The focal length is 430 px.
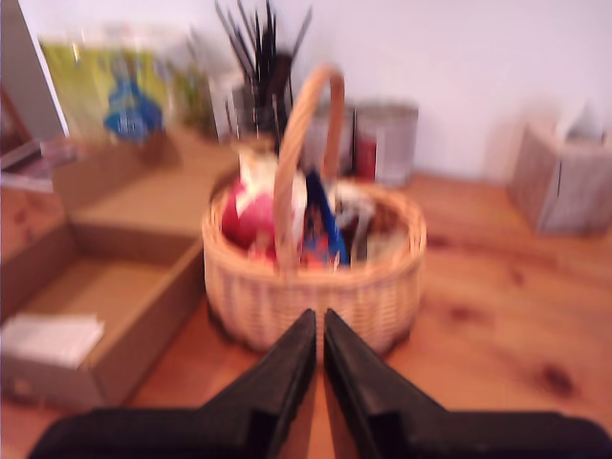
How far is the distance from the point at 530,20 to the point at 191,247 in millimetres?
533

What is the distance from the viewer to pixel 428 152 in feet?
2.438

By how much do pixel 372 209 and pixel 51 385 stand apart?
31.7cm

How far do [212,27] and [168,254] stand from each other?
1.570 ft

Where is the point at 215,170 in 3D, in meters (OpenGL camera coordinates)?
(-0.155, 0.098, -0.692)

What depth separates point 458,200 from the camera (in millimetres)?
671

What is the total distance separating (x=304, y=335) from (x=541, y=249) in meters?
0.536

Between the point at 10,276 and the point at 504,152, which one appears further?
the point at 504,152

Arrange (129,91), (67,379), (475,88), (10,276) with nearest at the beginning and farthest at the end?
(67,379), (10,276), (475,88), (129,91)

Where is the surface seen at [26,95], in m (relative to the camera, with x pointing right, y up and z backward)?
(-0.661, 0.316, -1.002)

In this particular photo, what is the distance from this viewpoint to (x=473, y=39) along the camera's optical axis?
0.625 m

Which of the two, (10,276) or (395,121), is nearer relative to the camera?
(10,276)

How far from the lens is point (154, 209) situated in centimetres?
56.5

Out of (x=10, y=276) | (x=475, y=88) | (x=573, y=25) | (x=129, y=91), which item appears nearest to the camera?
(x=10, y=276)

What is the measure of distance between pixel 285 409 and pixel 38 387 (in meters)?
0.381

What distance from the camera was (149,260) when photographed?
53.5cm

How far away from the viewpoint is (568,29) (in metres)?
0.569

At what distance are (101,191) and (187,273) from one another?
23.9 centimetres

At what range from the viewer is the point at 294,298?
352 mm

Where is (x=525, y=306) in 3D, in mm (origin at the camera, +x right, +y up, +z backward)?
(230, -81, -470)

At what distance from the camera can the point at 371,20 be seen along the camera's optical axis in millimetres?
674

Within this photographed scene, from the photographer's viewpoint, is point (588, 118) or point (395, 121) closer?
point (588, 118)

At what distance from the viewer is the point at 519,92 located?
63.4 centimetres
